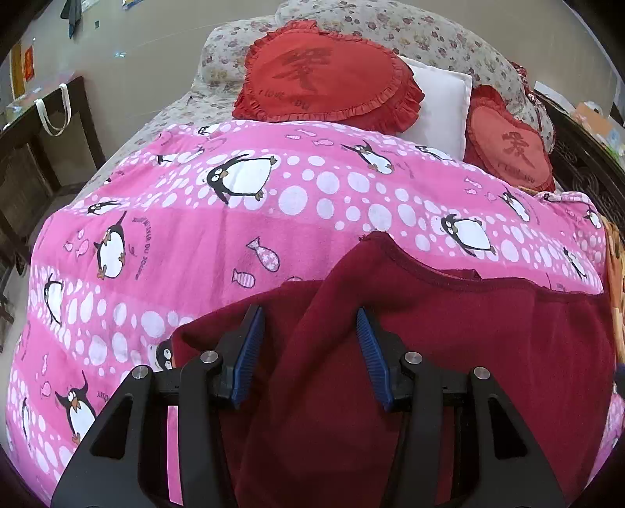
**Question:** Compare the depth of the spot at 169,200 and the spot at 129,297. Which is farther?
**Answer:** My answer is the spot at 169,200.

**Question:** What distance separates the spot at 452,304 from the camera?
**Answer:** About 10.8 centimetres.

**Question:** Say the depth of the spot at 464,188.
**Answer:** 21.0 centimetres or so.

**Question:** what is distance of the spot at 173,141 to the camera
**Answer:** The spot at 173,141 sits about 33.7 centimetres away.

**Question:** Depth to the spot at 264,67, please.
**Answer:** Looks like 42.2 centimetres.

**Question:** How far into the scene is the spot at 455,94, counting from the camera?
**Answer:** Looks like 44.0 centimetres.

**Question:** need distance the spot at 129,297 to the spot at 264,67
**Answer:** ~54.7 centimetres

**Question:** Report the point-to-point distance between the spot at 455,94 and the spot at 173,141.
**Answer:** About 67.0 centimetres apart.

